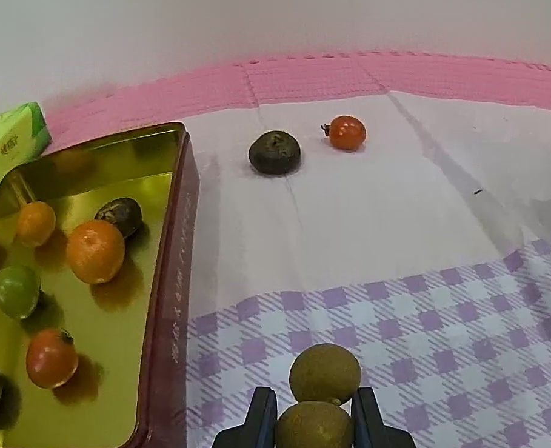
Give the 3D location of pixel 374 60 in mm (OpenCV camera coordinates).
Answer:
(130, -236, 481)

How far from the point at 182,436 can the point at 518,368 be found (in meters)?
0.180

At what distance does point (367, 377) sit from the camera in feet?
0.554

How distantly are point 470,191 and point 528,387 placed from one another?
6.49 inches

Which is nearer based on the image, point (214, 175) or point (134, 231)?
point (134, 231)

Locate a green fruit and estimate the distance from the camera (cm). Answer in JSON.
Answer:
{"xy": [16, 291], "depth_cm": 19.7}

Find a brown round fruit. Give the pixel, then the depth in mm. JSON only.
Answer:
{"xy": [314, 436], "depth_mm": 93}

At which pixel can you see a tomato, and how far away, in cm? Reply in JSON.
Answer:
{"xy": [346, 131], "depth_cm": 30.1}

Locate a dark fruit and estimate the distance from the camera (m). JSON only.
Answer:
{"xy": [273, 153], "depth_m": 0.283}

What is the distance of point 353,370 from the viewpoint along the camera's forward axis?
0.371 feet

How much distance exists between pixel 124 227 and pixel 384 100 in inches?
11.61

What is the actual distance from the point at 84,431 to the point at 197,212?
0.166 m

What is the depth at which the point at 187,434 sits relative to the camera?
15.4 centimetres

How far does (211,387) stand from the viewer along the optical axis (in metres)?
0.171

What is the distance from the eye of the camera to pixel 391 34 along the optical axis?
0.493 m

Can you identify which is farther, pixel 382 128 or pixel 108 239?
pixel 382 128

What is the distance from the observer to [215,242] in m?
0.245

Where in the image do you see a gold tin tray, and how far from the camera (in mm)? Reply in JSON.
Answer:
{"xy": [163, 268], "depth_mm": 174}

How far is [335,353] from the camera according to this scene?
0.115 meters

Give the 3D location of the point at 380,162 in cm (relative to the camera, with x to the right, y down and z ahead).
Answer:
(8.6, -5.4, 30.0)

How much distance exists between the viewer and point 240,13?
1.465 ft

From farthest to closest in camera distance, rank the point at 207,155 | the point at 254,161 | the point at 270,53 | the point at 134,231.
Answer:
1. the point at 270,53
2. the point at 207,155
3. the point at 254,161
4. the point at 134,231
